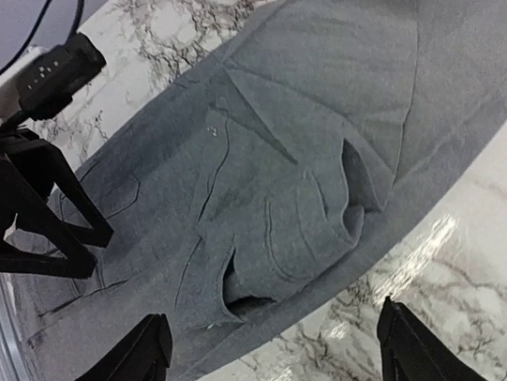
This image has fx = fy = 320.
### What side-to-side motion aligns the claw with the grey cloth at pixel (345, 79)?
right: 0.059 metres

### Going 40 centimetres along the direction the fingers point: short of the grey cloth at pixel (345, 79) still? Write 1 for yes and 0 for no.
0

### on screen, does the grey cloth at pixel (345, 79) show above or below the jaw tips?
above

